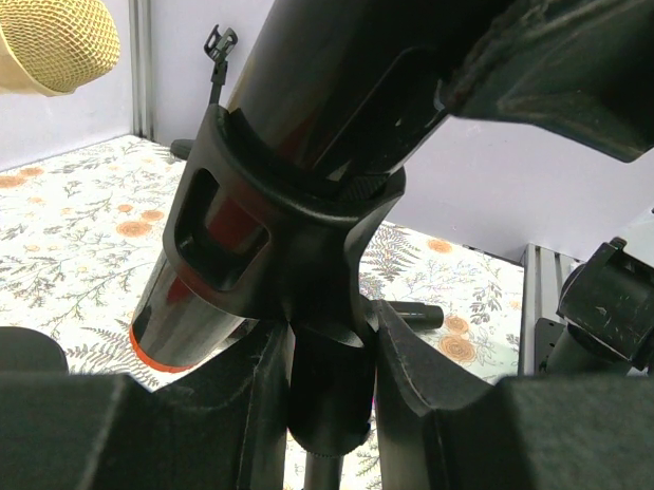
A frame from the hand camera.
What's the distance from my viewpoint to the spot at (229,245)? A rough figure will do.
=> 11cm
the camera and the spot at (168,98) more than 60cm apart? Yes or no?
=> Yes
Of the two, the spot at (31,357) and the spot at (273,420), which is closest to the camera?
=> The spot at (273,420)
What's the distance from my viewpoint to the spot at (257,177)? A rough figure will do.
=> 9cm
